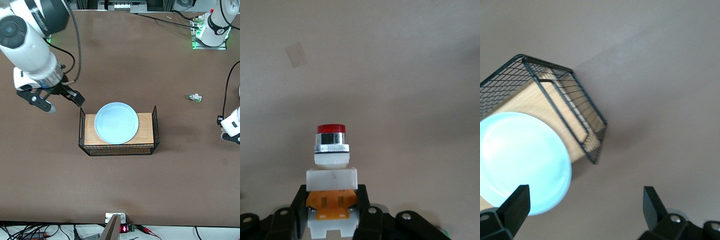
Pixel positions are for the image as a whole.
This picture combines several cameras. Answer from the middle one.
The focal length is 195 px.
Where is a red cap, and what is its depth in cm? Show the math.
Location: (331, 129)
Edge pixels: (317, 128), (345, 128)
Span in the image = 345 - 317 = 28 px
Actual span: about 2.2 cm
Depth = focal length * actual span / span in the image = 195 * 2.2 / 28 = 15.3 cm
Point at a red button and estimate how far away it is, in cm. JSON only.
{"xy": [331, 165], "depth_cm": 14.7}
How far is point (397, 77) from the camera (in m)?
0.263
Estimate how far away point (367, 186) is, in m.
0.312
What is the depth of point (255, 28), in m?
0.257
